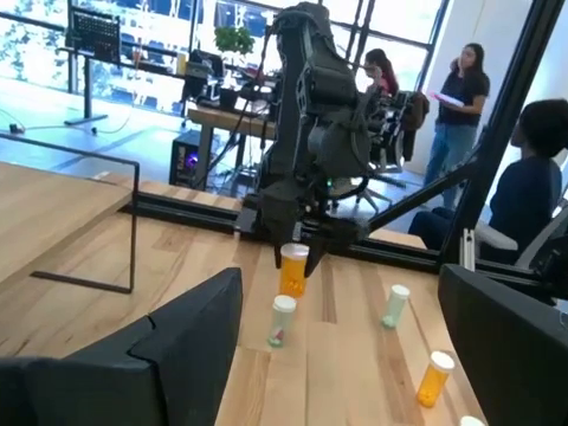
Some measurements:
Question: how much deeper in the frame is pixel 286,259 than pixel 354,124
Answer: 0.104 m.

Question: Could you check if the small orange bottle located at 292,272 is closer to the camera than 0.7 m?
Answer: Yes.

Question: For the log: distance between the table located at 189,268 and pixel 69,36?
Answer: 4.066 m.

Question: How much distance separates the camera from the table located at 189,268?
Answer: 0.602 m.

